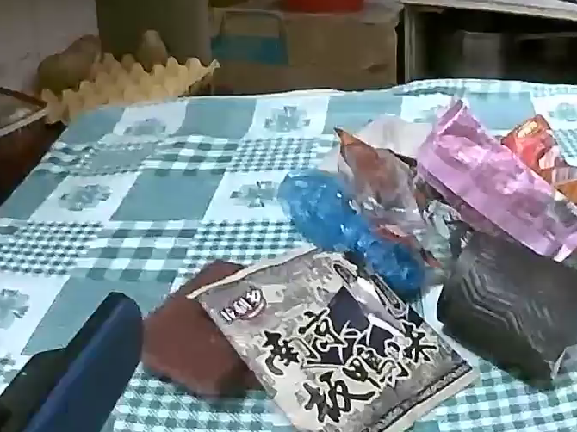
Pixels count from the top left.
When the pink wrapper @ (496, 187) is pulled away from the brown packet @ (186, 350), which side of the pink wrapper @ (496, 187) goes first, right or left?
Right
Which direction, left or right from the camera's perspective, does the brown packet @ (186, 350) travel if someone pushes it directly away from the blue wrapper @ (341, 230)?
Left
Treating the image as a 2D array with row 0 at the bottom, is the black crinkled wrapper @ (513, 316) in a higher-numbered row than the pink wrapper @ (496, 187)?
No
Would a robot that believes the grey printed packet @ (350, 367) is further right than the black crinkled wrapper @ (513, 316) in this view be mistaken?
Yes
